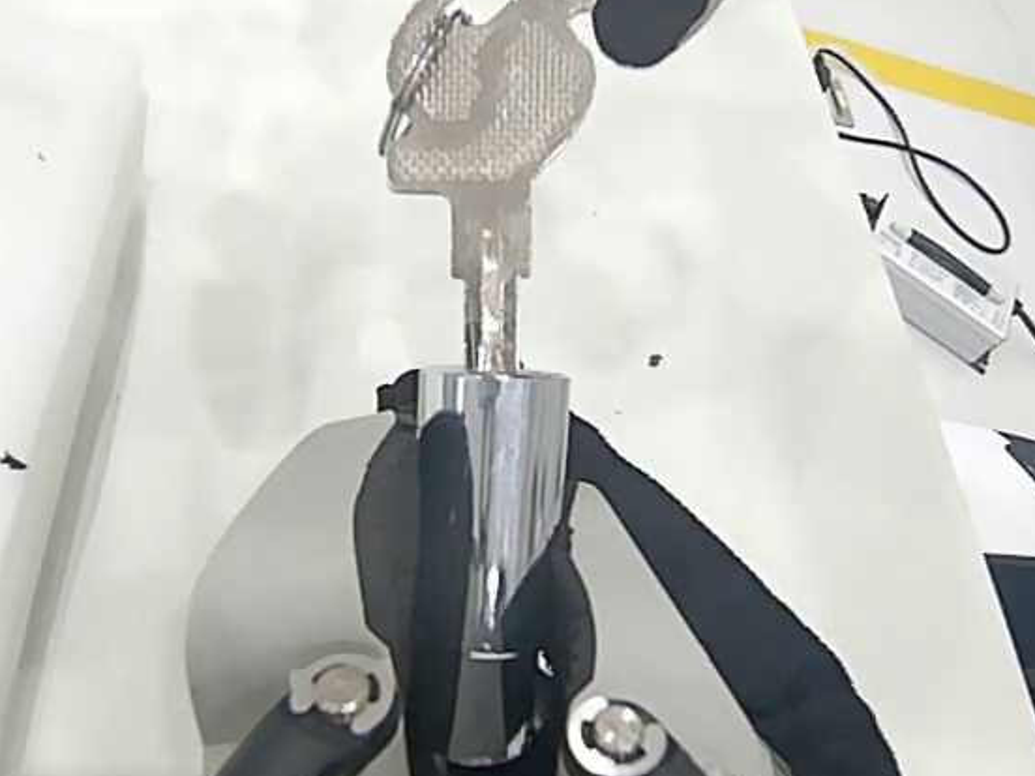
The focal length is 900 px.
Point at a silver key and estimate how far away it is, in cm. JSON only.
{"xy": [490, 100], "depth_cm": 10.8}
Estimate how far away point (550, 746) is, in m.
0.111
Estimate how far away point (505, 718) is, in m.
0.110
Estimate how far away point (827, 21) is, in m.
1.653
